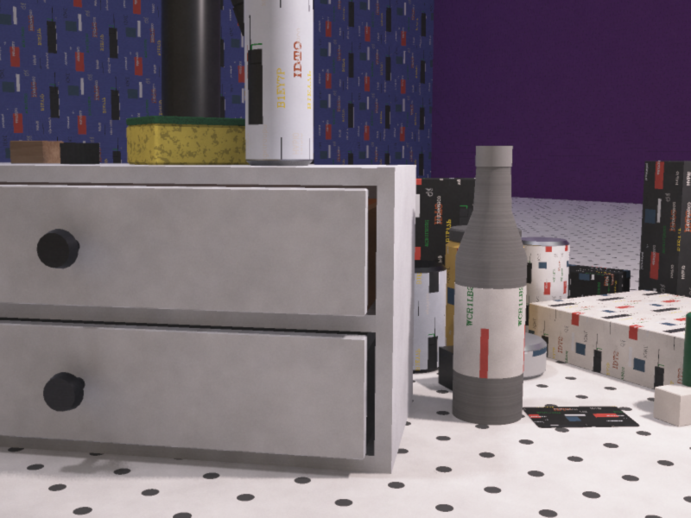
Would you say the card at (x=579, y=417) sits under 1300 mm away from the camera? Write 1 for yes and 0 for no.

1

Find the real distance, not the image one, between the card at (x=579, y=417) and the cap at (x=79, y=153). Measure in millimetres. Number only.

478

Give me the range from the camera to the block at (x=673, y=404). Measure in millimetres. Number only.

675

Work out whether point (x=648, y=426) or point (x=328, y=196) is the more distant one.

point (x=648, y=426)

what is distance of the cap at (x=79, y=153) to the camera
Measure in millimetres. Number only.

676

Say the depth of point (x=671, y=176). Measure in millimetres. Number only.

1012

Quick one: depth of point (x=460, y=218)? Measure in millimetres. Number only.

984

